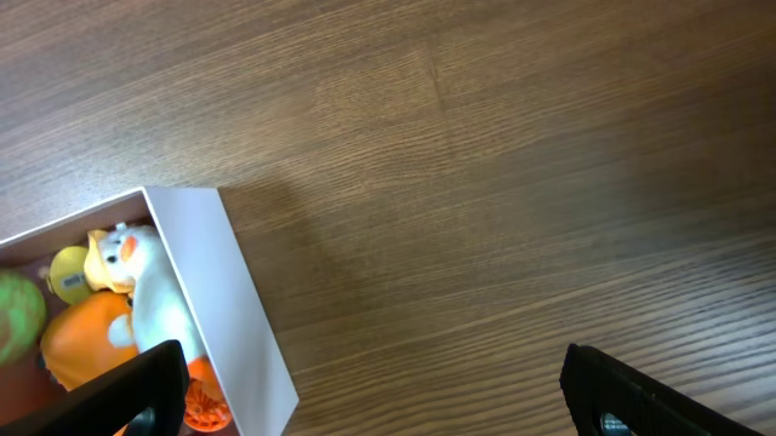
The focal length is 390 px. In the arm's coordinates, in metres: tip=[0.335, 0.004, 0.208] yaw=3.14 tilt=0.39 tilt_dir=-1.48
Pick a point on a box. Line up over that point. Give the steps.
Box: at (184, 210)
Going straight down, the gripper lands at: (396, 248)
Error right in the picture ≈ -0.142 m
Error up in the picture ≈ 0.033 m
Picture right, in the arm's axes = (cos(yaw), sin(yaw)) = (cos(3.14), sin(3.14)) = (-1.000, 0.002)
Picture up, in the arm's axes = (-sin(yaw), cos(yaw)) = (-0.002, -1.000)
Move = error right × picture right + error up × picture up = -0.142 × (-1.000, 0.002) + 0.033 × (-0.002, -1.000) = (0.142, -0.033) m
Target = tip + move = (0.335, 0.004) + (0.142, -0.033) = (0.477, -0.029) m
Distance to move = √(0.142² + (-0.033)²) = 0.146 m
Lined up before the move (within 0.02 m)? 0.146 ≥ 0.02, so no
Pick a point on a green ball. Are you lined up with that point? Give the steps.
Green ball: at (22, 304)
Going straight down, the gripper lands at: (396, 248)
Error right in the picture ≈ -0.251 m
Error up in the picture ≈ -0.031 m
Picture right, in the arm's axes = (cos(yaw), sin(yaw)) = (cos(3.14), sin(3.14)) = (-1.000, 0.002)
Picture up, in the arm's axes = (-sin(yaw), cos(yaw)) = (-0.002, -1.000)
Move = error right × picture right + error up × picture up = -0.251 × (-1.000, 0.002) + (-0.031) × (-0.002, -1.000) = (0.251, 0.030) m
Target = tip + move = (0.335, 0.004) + (0.251, 0.030) = (0.586, 0.034) m
Distance to move = √(0.251² + 0.030²) = 0.253 m
Lined up (within 0.02 m)? 0.253 ≥ 0.02, so no
